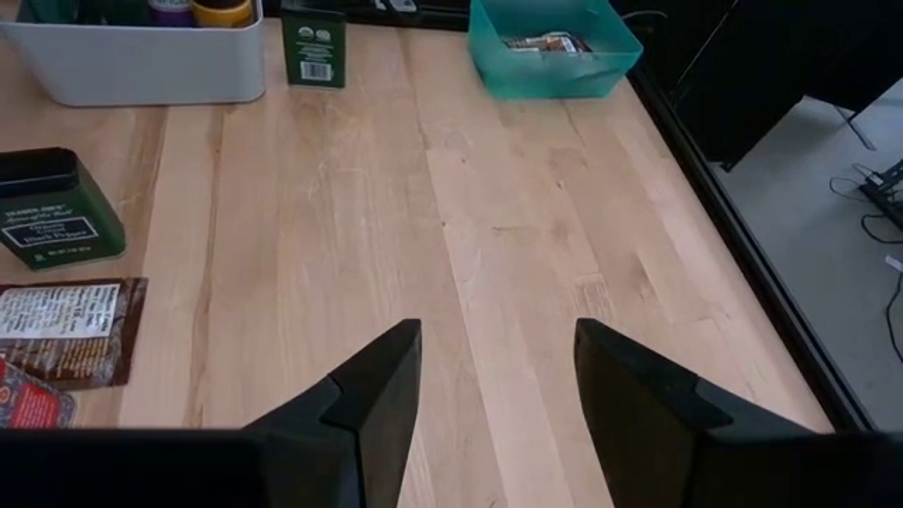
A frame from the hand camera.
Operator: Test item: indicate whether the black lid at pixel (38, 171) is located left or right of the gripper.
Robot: Left.
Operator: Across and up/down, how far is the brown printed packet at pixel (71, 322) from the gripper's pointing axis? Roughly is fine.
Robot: Left: 26 centimetres, down: 9 centimetres.
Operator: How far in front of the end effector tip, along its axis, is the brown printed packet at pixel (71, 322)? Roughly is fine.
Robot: About 17 centimetres.
